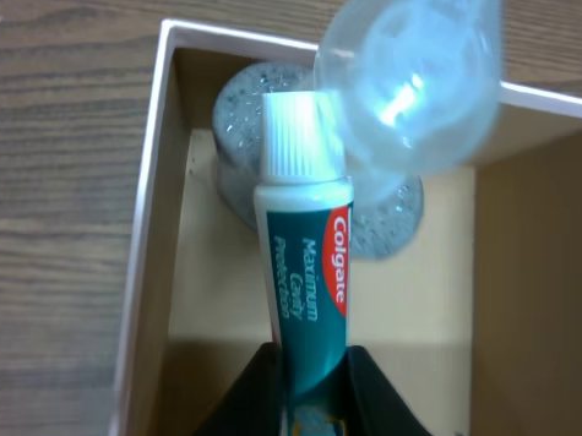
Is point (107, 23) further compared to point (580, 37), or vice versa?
point (580, 37)

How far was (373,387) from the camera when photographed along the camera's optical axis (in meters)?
0.070

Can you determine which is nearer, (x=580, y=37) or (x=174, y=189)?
(x=174, y=189)

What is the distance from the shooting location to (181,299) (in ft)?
0.709

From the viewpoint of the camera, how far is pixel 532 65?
0.273 meters

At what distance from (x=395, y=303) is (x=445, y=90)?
18.7 centimetres

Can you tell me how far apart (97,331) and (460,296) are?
0.208 metres

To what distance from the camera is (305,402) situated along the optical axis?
0.265ft

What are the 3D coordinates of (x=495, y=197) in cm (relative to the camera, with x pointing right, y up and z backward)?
(12.4, 1.2, -23.2)

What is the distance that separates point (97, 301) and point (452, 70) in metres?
0.202

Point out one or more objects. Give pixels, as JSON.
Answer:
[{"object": "clear pump bottle", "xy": [414, 83]}]

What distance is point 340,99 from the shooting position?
6.6 cm

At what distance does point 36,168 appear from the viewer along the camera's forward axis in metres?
0.211

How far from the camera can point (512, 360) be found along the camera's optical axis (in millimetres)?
204

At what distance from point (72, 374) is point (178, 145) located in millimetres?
128

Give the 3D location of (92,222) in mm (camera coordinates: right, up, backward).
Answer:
(-103, -2, -213)

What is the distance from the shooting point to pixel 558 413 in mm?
173

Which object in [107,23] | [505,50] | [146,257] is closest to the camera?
[146,257]
